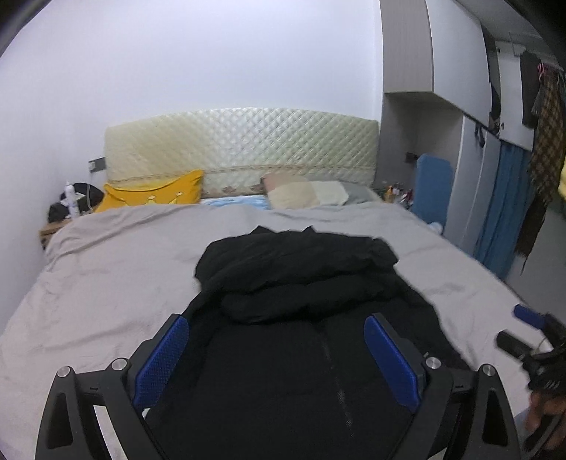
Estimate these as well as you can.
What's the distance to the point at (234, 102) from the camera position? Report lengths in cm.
I'd say 116.2 cm.

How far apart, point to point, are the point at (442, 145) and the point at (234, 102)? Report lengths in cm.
~137.5 cm

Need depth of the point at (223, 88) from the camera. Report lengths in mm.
Roughly 1111 mm.

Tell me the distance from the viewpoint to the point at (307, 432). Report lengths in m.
0.207 m.

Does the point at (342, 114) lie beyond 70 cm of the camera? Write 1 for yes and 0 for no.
1

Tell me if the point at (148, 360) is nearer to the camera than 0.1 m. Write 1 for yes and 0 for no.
1

